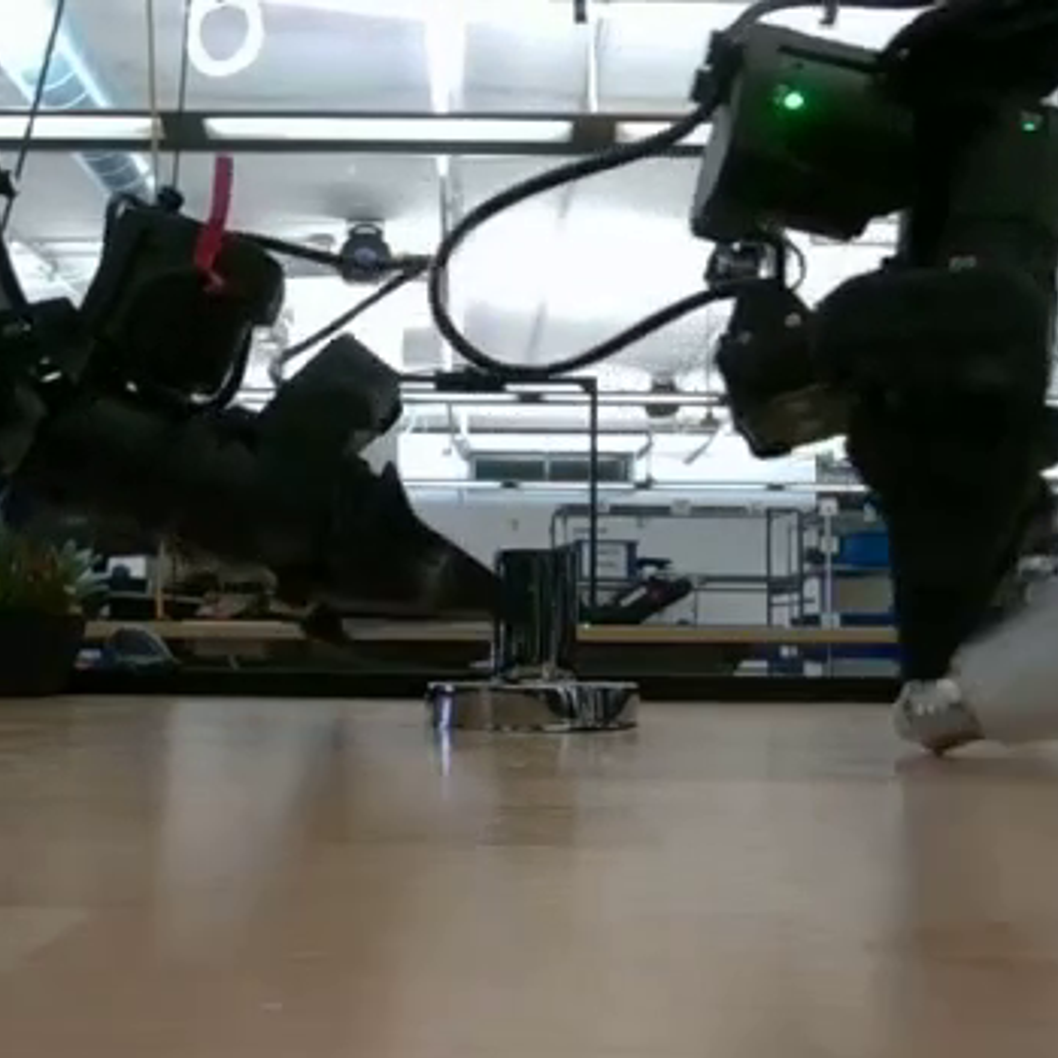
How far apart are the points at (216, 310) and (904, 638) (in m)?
0.297
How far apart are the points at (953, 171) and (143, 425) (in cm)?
31.8
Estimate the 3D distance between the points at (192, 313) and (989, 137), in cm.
30.8
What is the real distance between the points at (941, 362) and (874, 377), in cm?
7.0
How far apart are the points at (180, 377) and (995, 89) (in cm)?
33.9
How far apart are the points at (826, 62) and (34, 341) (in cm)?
31.8
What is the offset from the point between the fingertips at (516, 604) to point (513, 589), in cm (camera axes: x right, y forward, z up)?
-0.1, -0.5, 0.7
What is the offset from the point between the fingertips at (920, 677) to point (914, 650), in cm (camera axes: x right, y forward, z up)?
-0.5, -0.7, 1.0
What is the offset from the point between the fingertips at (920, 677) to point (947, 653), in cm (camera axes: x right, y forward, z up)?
0.3, -1.2, 0.9
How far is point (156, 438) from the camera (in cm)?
39.9
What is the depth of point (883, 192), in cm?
35.6
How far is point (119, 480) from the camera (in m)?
0.399
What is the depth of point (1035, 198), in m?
0.337
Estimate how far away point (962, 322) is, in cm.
26.5
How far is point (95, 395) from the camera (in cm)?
40.6
